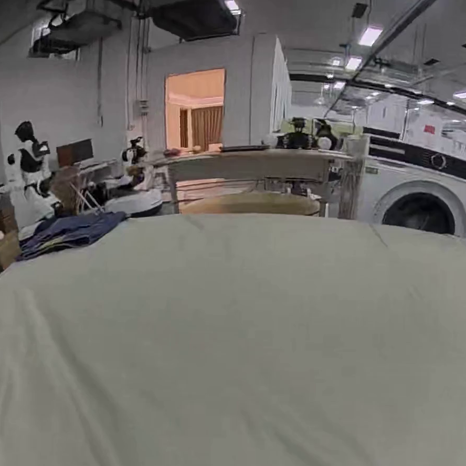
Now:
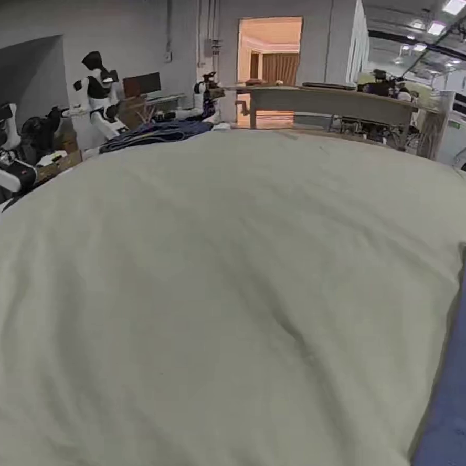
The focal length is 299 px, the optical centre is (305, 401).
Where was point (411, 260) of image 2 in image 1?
[293, 450]
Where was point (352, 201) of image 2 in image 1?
[238, 349]
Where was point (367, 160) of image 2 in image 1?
[271, 251]
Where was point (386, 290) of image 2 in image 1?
out of view
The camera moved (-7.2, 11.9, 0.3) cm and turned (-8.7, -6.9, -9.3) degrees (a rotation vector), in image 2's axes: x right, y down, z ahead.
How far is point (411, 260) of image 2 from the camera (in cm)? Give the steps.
Same point in image 1: (293, 450)
Lens distortion: too large to triangulate
Depth by eye ≈ 21.9 cm
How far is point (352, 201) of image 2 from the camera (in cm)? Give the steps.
Same point in image 1: (238, 349)
Lens distortion: too large to triangulate
Depth by eye ≈ 28.3 cm
